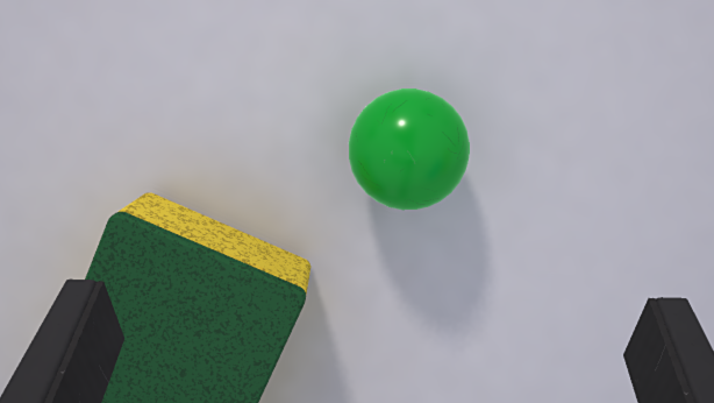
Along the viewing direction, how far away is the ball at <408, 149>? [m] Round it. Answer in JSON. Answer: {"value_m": 0.22}
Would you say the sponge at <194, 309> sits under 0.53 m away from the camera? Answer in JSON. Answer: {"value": true}
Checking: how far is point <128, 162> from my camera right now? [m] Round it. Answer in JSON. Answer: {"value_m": 0.26}
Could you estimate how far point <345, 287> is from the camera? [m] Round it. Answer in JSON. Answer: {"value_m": 0.27}
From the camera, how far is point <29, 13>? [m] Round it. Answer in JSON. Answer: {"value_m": 0.25}
